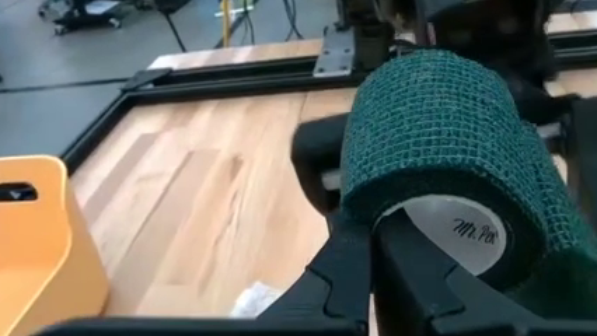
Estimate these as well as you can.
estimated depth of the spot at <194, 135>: 61.0 cm.
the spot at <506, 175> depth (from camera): 9.7 cm.
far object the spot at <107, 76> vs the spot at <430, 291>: The spot at <107, 76>.
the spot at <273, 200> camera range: 46.9 cm.
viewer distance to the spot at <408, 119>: 10.5 cm.
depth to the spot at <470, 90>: 11.1 cm.
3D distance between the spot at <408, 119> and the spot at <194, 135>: 53.1 cm.
